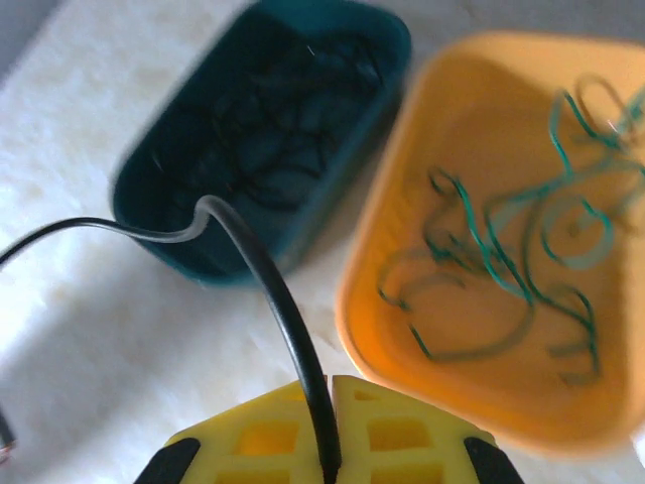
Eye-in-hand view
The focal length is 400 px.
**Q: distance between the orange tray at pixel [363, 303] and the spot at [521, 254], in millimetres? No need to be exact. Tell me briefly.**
roughly 117 mm

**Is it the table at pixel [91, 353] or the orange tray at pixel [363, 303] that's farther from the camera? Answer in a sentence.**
The table is further.

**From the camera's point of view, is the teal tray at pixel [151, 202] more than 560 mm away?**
No

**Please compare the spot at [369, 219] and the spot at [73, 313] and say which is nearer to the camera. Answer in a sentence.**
It looks like the spot at [369, 219] is nearer.

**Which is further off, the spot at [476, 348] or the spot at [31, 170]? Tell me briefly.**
The spot at [31, 170], I'd say.

